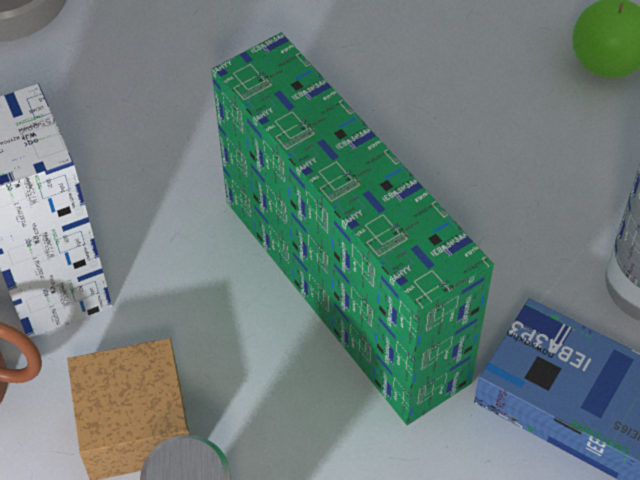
1. Does the spot at pixel (x=490, y=444) fall at a range of less than 43 centimetres from the camera?
No.
2. Estimate the camera's range to the box near (x=351, y=227). Round it. Say it as you would aloud.
Eighty-five centimetres.
3. Which is the far one, the spot at pixel (x=599, y=393) or the spot at pixel (x=384, y=78)?
The spot at pixel (x=384, y=78).
4. What's the z-distance of the spot at pixel (x=344, y=342) from the camera? Round it. Say it as you would aloud.
Ninety-seven centimetres.
5. Camera distance of the spot at pixel (x=63, y=316)? Round it. Say it as you would aloud.
Ninety-eight centimetres.
6. How far does the camera sit from the spot at pixel (x=497, y=262)? Round it. Say it as you would aloud.
One hundred two centimetres.
7. Checking: how far is the box near (x=351, y=227) from the spot at pixel (x=63, y=316)? Round it. Say it as you would aloud.
Twenty-six centimetres.
8. What's the distance to the spot at pixel (x=520, y=367) from the camera position? Round it. Say it as you would aloud.
Ninety-three centimetres.
